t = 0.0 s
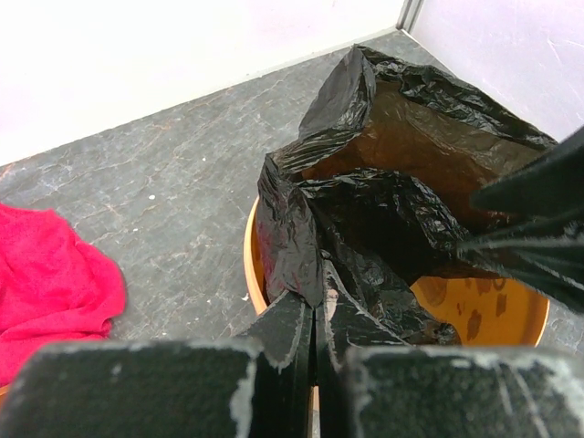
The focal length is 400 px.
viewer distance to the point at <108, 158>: 603 mm
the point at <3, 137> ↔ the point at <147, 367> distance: 682 mm
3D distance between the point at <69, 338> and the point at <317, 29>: 651 mm
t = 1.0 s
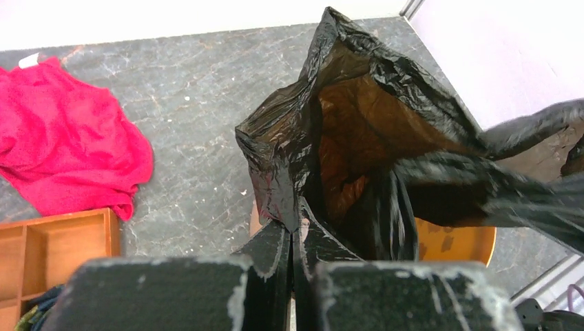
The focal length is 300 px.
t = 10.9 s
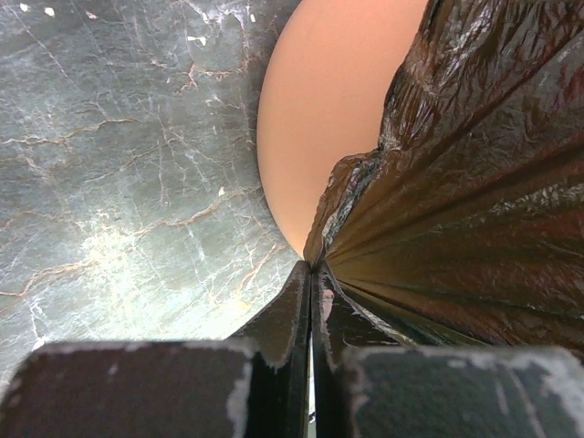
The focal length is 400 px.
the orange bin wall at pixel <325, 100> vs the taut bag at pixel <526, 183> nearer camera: the taut bag
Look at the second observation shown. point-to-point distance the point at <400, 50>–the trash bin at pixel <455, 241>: 583 mm
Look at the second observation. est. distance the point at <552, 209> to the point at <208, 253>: 397 mm
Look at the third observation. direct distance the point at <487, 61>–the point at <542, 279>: 60 mm
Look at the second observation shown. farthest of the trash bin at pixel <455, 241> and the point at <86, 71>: the point at <86, 71>
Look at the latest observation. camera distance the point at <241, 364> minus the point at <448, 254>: -82 mm
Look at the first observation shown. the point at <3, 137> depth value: 579 mm
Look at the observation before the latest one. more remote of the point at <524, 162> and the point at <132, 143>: the point at <132, 143>
